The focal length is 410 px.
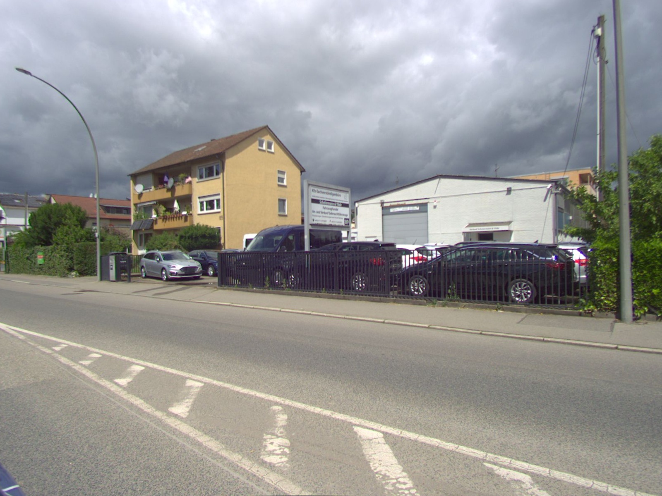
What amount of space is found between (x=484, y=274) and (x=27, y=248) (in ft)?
100

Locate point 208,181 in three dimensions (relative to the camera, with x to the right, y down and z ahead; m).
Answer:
(-10.45, -5.50, 34.43)

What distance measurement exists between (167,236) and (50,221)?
9671 mm

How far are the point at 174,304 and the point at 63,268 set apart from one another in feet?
53.1

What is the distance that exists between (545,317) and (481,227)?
68.6ft

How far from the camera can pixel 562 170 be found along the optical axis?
5071cm

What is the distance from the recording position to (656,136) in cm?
848

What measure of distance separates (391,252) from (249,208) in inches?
1006

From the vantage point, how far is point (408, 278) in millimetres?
11519

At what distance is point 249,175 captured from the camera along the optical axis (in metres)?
35.2

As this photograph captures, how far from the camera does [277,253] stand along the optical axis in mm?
13616

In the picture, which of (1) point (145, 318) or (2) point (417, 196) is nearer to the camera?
(1) point (145, 318)

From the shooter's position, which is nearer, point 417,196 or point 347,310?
point 347,310

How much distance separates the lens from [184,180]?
38.4m

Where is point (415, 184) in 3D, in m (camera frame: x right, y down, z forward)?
(6.58, -4.84, 33.01)

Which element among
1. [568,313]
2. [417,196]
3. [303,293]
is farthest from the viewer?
[417,196]

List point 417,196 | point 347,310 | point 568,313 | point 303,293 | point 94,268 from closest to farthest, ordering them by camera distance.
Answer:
point 568,313, point 347,310, point 303,293, point 94,268, point 417,196

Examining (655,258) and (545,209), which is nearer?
(655,258)

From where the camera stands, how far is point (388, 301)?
37.0ft

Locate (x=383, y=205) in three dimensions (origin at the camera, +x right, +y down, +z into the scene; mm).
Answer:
(4339, -3432, 34743)

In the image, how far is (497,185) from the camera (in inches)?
1165

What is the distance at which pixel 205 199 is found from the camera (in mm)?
34783

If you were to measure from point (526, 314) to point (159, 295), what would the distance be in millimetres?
12004
